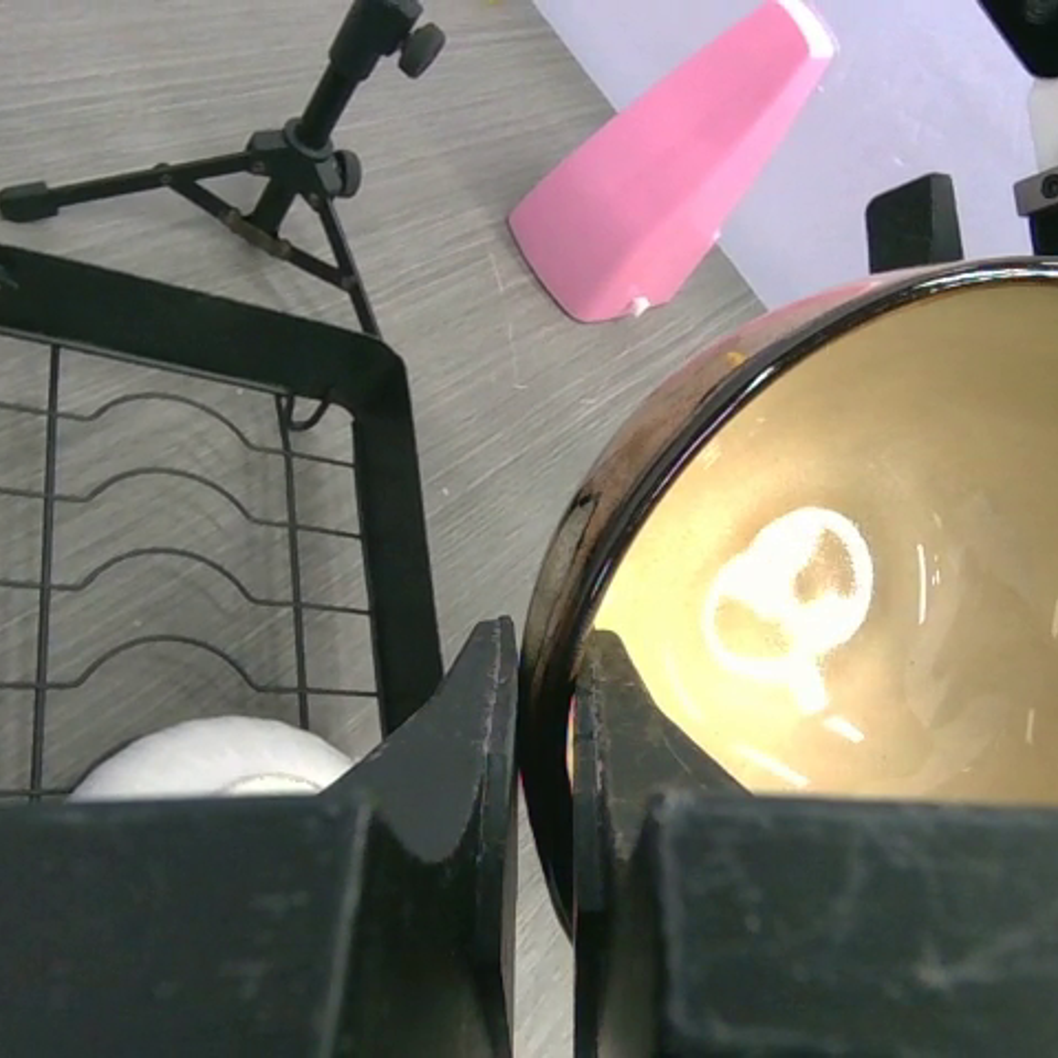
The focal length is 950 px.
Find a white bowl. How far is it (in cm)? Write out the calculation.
Location: (225, 754)
Endpoints: (105, 761), (343, 752)
Span in the image = √((343 − 105)² + (761 − 752)²) = 238 px
True span ≈ 7.1 cm
Distance from the camera = focal length × true span / span in the image = 950 × 7.1 / 238 = 28.3 cm
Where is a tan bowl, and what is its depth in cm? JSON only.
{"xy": [926, 541], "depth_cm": 17.5}
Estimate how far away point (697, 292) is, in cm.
69.6
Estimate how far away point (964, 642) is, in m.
0.177
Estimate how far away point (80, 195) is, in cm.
41.1
